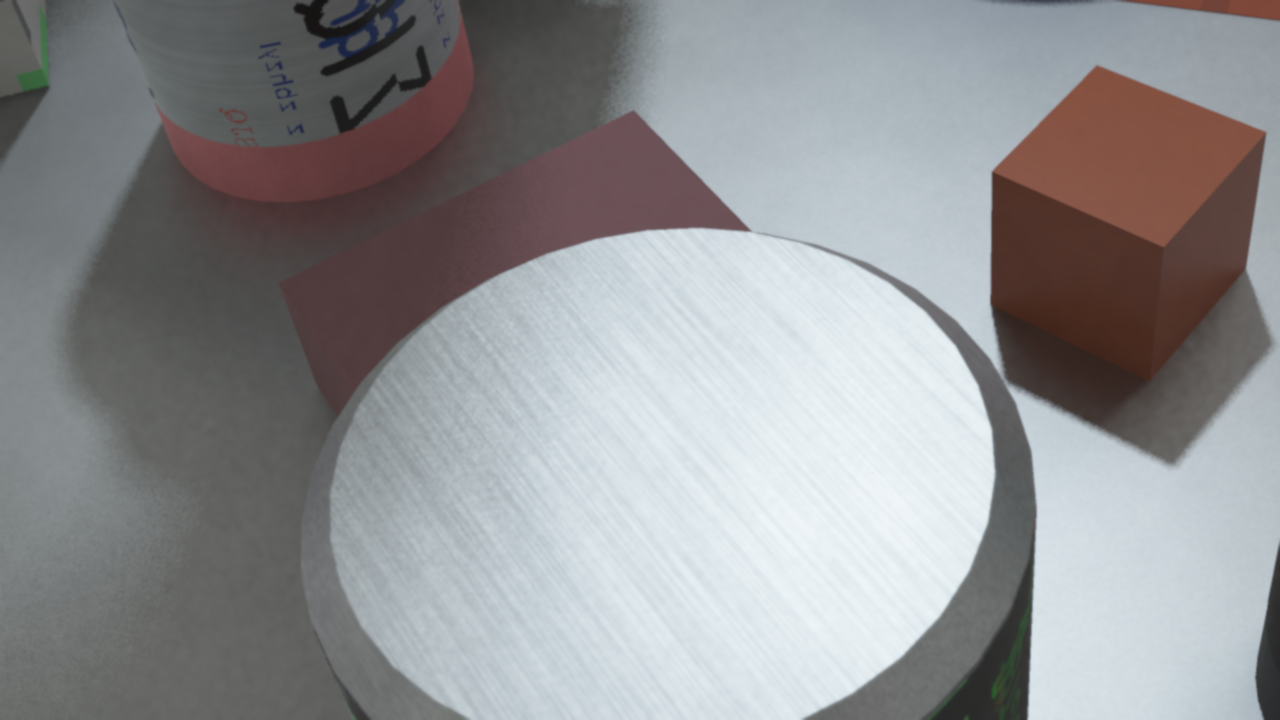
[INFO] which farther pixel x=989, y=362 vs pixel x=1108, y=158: pixel x=1108, y=158
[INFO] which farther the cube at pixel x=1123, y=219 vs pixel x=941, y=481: the cube at pixel x=1123, y=219
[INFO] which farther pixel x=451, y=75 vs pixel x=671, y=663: pixel x=451, y=75
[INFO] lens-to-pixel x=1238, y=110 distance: 37.6 cm
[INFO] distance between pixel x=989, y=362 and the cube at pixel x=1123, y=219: 12.4 cm
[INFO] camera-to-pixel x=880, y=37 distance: 40.4 cm
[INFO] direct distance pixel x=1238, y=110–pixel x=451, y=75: 15.5 cm
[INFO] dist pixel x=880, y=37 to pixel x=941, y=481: 23.2 cm
